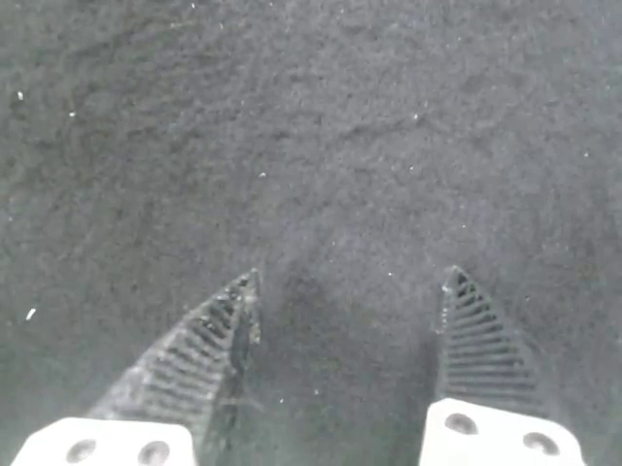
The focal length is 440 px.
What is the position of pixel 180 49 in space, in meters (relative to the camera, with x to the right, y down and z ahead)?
(-0.039, -0.055, 0.138)

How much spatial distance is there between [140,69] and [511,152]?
0.12 metres

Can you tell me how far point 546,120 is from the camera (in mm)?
145

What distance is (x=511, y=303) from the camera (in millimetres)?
142

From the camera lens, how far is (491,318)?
105mm

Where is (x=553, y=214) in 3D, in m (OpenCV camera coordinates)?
(0.081, -0.004, 0.144)

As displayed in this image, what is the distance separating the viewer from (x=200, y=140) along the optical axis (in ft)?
0.45

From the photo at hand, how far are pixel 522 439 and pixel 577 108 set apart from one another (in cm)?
11.7

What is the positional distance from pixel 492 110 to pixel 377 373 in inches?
3.63

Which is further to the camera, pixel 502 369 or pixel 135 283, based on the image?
pixel 135 283

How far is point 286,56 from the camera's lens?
140 millimetres

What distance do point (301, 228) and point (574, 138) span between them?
3.73 inches

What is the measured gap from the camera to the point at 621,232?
0.14m

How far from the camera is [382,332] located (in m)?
0.14

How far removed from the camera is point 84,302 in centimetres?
13.4

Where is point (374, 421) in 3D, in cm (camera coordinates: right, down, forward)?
(2.1, 6.1, 13.7)

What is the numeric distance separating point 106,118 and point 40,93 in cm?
2.1

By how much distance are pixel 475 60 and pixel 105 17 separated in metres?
0.12

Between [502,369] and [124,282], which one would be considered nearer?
[502,369]

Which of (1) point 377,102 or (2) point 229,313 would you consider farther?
(1) point 377,102

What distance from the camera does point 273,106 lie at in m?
0.14
